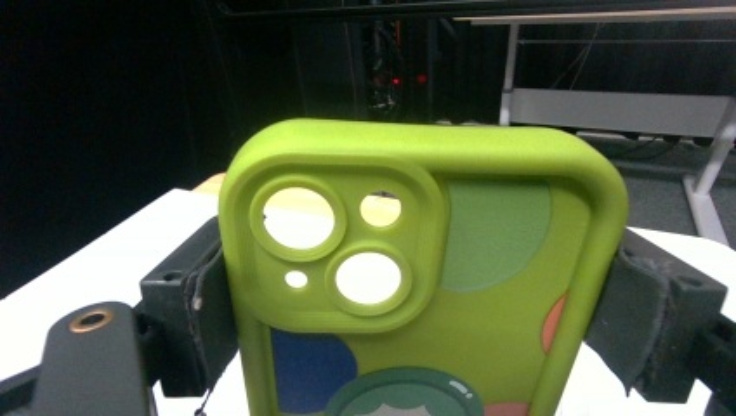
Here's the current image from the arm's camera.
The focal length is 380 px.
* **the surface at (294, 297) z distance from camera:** 77 millimeters
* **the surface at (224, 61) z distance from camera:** 1365 millimeters
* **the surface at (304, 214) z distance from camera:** 517 millimeters
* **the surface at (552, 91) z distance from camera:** 1505 millimeters
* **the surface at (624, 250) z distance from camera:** 76 millimeters
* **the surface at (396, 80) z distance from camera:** 2035 millimeters
